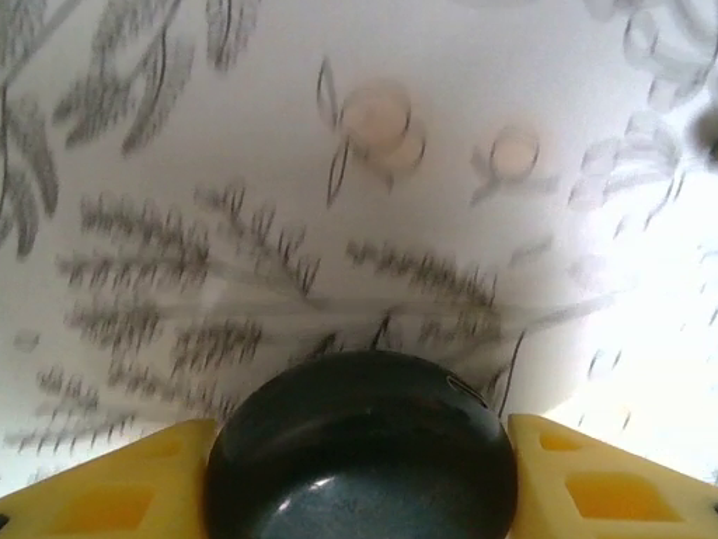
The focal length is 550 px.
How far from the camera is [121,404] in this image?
9.8cm

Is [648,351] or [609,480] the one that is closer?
[609,480]

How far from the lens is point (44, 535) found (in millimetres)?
60

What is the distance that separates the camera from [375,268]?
0.086 meters

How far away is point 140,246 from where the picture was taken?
0.274 feet

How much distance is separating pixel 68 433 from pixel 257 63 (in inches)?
3.03

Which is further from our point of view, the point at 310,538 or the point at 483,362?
the point at 483,362

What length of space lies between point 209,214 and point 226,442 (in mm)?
33

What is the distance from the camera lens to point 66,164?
3.04 inches

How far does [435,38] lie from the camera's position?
70mm

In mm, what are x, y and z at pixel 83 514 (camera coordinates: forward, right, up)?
(68, -34, -30)

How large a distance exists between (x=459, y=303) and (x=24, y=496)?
0.066 meters

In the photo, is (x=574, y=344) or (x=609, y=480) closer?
(x=609, y=480)

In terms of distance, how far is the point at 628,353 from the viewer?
0.310 ft

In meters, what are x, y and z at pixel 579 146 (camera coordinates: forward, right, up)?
(0.077, 0.031, 0.017)

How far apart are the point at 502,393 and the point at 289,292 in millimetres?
42

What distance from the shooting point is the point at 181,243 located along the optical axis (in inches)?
3.28

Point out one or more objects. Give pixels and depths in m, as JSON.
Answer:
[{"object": "black round disc", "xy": [356, 491], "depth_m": 0.073}]
